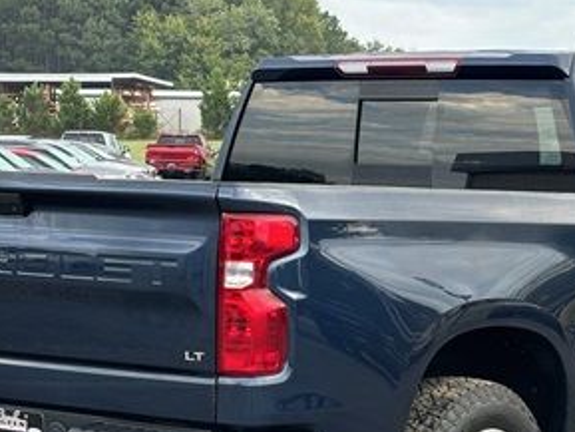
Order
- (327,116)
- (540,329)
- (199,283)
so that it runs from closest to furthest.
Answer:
(199,283) < (540,329) < (327,116)

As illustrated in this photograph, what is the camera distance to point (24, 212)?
448 cm

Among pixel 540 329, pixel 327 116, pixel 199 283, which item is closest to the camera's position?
pixel 199 283

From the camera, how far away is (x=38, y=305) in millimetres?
4439

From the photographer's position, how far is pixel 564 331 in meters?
4.95

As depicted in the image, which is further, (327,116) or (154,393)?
(327,116)

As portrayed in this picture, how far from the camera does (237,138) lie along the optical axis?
6.20 m

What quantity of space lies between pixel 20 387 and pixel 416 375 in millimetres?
1183

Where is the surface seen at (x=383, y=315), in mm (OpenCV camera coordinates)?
(279, 291, 4333)

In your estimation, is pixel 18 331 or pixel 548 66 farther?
pixel 548 66

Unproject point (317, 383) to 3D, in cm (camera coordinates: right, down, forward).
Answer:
(8, 47, 417)

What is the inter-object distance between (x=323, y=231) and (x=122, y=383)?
719 mm

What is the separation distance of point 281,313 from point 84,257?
624 mm

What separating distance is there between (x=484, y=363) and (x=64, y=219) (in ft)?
5.21

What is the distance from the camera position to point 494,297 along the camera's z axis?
4.66 meters

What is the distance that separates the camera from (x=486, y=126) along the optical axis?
5.56 metres

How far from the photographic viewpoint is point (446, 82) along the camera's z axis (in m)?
5.66

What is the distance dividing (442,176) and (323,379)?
161cm

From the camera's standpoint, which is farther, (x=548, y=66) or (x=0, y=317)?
(x=548, y=66)

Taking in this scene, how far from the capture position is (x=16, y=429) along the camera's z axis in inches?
175

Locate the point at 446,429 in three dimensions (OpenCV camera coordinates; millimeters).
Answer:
(487, 652, 4515)

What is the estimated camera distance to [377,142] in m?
5.79

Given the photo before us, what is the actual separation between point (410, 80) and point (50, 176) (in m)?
1.65
